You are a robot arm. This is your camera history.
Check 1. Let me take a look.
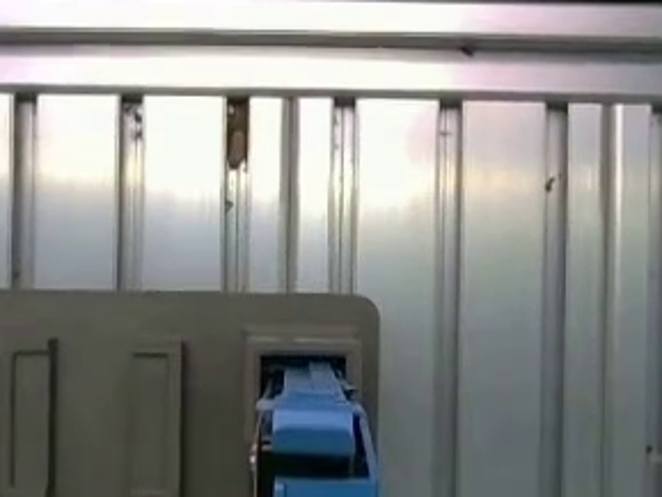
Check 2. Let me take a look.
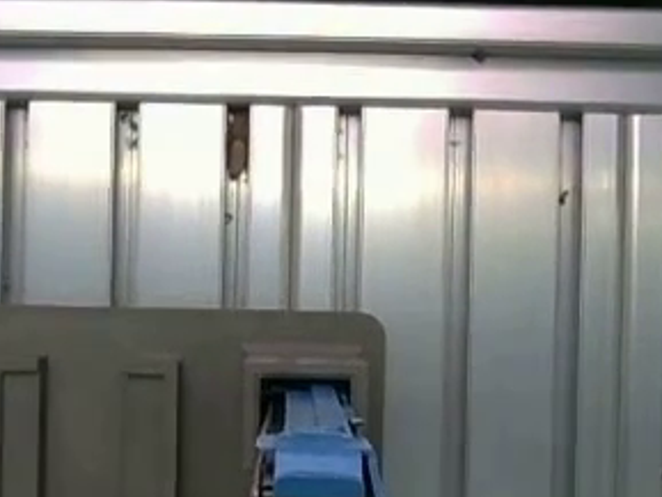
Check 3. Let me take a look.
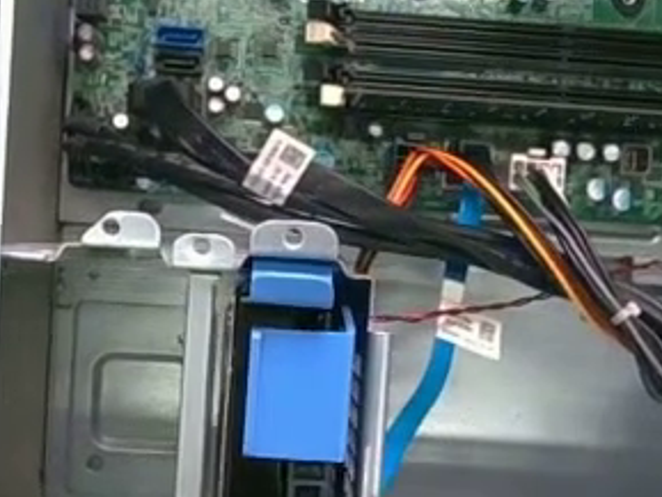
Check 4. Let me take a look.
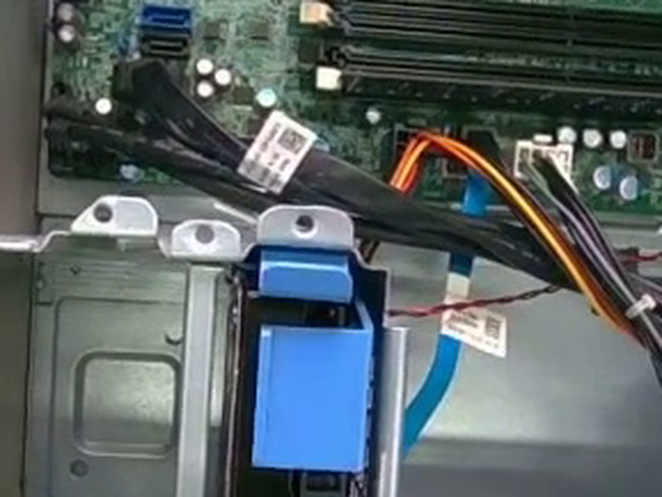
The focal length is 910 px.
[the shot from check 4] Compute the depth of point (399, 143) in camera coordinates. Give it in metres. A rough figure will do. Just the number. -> 0.29
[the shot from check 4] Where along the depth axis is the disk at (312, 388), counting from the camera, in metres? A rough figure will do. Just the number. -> 0.17
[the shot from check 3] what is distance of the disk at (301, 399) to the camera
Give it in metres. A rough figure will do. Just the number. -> 0.18
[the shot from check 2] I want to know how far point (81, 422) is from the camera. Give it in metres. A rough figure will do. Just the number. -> 0.31
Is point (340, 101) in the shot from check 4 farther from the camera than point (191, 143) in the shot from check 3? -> Yep
